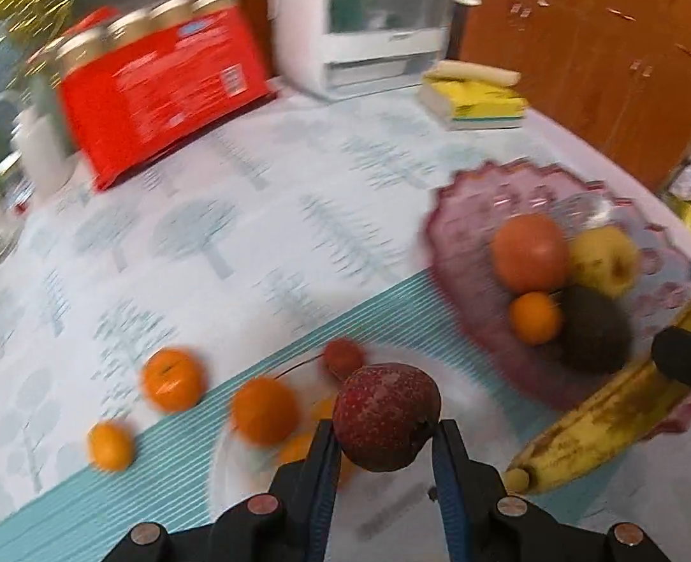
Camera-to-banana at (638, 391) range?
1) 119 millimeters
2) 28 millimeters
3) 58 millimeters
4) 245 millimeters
1) 119 millimeters

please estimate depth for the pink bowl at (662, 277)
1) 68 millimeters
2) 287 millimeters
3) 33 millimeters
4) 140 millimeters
2) 287 millimeters

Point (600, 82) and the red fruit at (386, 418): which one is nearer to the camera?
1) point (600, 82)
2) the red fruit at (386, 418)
2) the red fruit at (386, 418)

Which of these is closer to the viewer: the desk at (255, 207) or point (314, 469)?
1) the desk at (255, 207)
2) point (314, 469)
2) point (314, 469)

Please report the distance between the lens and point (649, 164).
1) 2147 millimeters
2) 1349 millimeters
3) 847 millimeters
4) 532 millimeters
2) 1349 millimeters

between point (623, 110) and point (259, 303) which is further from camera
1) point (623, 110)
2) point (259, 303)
1) point (623, 110)

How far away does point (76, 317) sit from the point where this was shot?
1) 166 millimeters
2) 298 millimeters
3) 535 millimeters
2) 298 millimeters

